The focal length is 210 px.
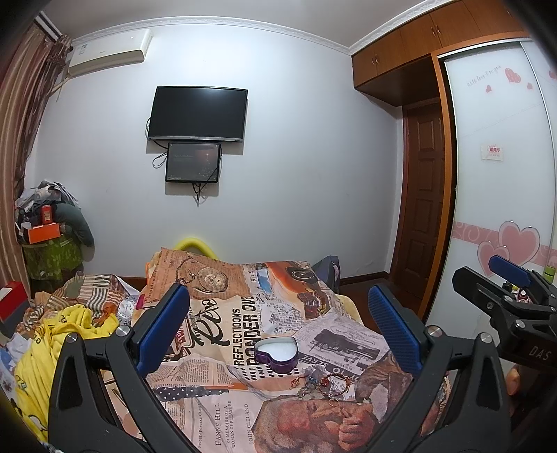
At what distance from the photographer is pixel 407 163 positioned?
6.456 ft

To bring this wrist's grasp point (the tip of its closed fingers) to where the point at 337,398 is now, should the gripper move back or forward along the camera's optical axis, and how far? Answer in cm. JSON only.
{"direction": "forward", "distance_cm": 15.3}

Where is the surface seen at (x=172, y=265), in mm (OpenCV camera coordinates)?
(-437, 164, 786)

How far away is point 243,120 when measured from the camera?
1.467 metres

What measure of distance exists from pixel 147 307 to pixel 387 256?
2.426 meters

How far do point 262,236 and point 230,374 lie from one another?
142.5cm

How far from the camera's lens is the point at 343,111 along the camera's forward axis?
1784 millimetres

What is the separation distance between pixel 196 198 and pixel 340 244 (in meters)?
1.376

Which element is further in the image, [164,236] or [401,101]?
[401,101]

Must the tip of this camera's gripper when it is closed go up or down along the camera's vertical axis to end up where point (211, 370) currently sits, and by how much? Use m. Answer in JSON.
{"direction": "down", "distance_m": 0.243}

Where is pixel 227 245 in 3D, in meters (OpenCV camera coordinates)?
(-0.411, 0.162, 1.667)

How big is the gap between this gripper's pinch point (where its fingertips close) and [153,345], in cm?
8.3

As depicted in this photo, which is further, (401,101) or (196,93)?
(401,101)

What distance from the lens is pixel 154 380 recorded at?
0.855ft

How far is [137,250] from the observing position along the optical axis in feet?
4.679

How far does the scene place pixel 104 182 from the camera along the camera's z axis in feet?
4.072

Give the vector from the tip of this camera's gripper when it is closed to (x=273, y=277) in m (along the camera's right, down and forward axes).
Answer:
(-0.027, 0.211, 0.841)

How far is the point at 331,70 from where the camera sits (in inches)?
65.61

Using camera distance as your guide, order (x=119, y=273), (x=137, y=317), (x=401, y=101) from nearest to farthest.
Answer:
(x=137, y=317) → (x=119, y=273) → (x=401, y=101)

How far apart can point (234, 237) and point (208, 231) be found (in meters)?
0.217

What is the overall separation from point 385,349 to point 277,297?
0.487 meters

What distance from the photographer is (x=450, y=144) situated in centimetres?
91.7

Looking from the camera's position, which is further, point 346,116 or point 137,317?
point 346,116

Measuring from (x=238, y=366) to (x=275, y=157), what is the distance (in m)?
1.536

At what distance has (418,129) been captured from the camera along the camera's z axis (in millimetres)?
1748

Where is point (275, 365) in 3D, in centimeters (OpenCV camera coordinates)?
(-0.8, 28.6, 36.9)

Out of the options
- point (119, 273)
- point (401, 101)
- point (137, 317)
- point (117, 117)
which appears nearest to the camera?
point (137, 317)
